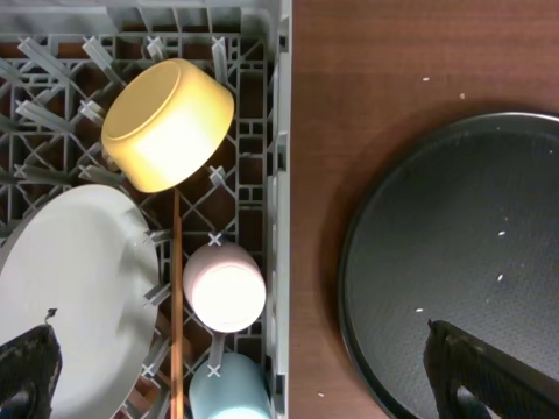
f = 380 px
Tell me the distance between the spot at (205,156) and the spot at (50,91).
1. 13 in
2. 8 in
2
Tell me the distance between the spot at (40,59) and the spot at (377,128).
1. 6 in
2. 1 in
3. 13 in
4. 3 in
3
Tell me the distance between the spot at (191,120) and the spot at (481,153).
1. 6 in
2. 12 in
2
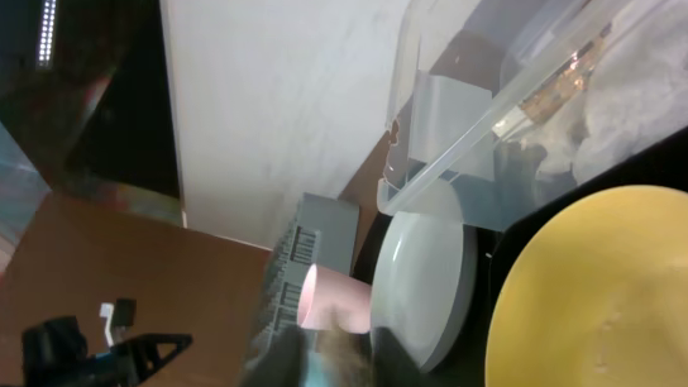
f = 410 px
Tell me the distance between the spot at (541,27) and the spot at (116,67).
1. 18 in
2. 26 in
2
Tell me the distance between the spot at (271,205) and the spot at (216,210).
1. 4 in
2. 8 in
2
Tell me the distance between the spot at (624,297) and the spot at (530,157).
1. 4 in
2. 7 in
1
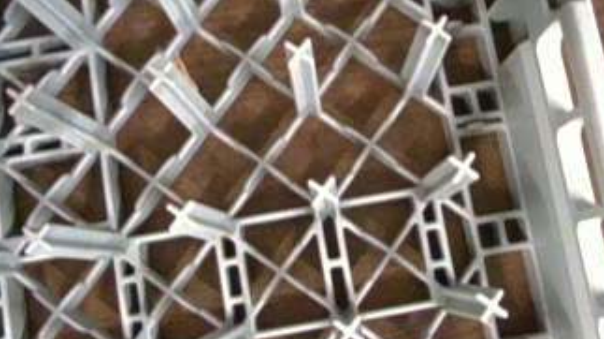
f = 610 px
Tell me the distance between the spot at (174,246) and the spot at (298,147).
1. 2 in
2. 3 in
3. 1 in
2
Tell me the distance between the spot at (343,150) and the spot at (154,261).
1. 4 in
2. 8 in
1
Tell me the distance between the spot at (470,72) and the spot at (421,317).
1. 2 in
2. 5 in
2
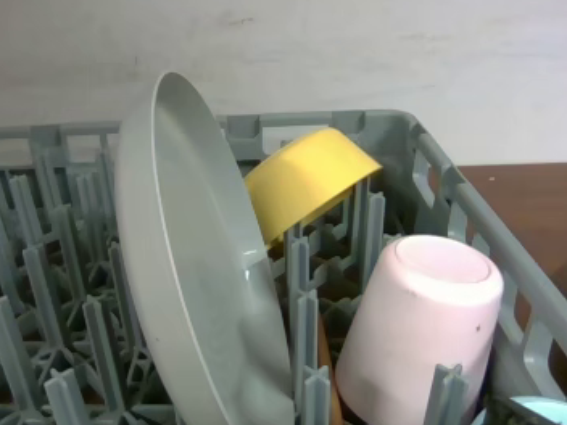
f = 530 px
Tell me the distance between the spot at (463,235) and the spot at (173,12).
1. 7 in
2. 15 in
2
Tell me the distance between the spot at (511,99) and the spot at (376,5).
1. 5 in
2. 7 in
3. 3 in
2
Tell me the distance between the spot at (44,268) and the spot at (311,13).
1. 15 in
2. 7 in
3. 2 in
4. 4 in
1
